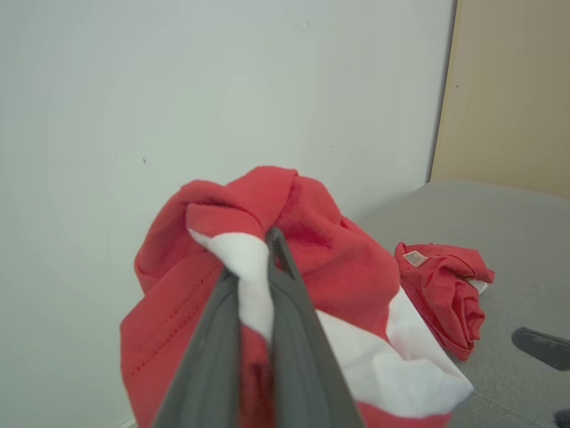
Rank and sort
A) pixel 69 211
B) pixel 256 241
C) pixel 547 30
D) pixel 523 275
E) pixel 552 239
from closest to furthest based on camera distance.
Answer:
pixel 256 241
pixel 69 211
pixel 523 275
pixel 552 239
pixel 547 30

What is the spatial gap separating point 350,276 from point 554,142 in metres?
1.430

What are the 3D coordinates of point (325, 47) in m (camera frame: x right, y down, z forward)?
(0.099, -0.402, 0.723)

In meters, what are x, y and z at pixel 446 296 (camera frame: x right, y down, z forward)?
(0.224, 0.116, 0.414)

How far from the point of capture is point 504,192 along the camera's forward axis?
105.7 cm

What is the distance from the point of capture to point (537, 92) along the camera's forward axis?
113.4 centimetres

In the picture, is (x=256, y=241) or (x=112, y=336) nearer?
(x=256, y=241)

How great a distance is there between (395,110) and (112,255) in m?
1.033

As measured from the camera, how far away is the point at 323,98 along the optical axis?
770mm

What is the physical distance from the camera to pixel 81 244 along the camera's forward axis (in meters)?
0.413

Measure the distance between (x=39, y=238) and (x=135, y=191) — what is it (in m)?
0.152

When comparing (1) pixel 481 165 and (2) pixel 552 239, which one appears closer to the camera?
(2) pixel 552 239

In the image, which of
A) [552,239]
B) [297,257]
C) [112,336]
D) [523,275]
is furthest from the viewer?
[552,239]

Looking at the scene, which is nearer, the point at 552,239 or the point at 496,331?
the point at 496,331

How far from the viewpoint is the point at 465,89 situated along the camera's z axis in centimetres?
125.8

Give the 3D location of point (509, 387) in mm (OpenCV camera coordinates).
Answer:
(291, 224, 375)

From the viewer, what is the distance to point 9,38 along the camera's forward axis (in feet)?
0.989

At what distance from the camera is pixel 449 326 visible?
0.408 metres

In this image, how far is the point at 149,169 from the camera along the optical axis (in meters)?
0.473

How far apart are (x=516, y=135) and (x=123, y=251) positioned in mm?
1441

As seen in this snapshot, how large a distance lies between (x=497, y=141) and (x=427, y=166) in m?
0.310

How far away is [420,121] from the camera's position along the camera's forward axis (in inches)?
50.97

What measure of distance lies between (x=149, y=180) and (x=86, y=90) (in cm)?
15.7
